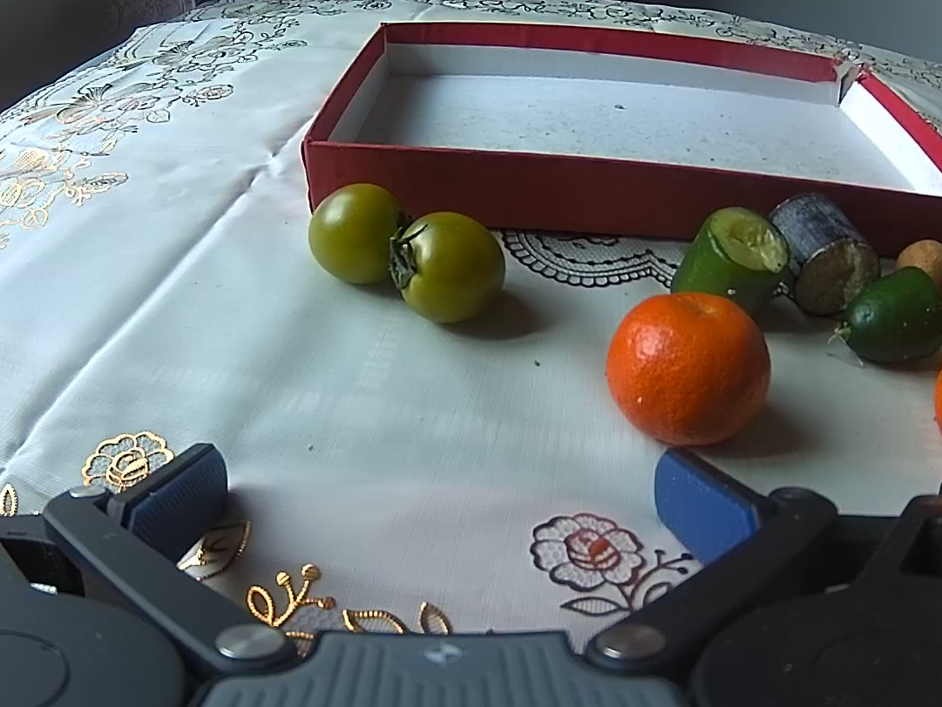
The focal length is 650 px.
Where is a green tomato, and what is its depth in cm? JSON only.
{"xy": [448, 263], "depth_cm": 19.0}
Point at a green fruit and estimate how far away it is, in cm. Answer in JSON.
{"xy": [897, 318], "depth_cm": 17.2}
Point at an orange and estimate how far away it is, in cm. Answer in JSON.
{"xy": [689, 357], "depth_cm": 14.6}
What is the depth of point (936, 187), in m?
0.264
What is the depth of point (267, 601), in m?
0.125
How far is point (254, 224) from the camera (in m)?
0.256
